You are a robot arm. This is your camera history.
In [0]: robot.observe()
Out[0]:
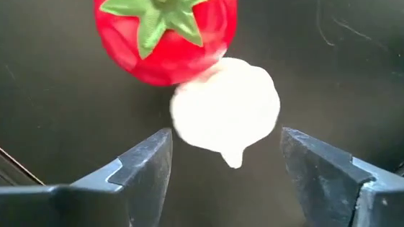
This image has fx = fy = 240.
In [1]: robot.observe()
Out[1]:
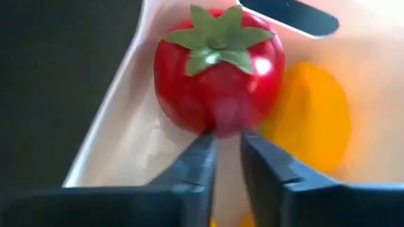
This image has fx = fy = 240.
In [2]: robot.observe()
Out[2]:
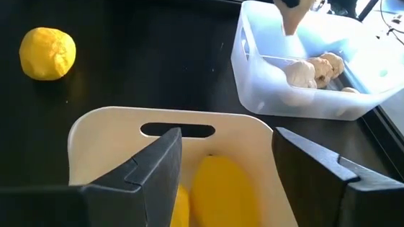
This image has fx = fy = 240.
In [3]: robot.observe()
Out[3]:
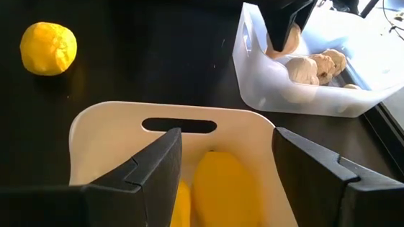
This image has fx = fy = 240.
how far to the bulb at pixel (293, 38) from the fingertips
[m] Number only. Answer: 0.224
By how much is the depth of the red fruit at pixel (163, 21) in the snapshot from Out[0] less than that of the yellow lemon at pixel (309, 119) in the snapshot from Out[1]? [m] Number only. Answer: 0.042
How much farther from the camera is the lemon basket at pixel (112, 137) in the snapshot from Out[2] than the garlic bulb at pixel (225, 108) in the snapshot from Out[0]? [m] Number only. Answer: 0.060
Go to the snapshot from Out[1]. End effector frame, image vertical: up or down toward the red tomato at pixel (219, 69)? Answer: up
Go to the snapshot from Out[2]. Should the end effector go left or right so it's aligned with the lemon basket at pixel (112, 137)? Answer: left
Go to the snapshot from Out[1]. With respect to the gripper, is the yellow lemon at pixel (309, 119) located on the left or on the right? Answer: right
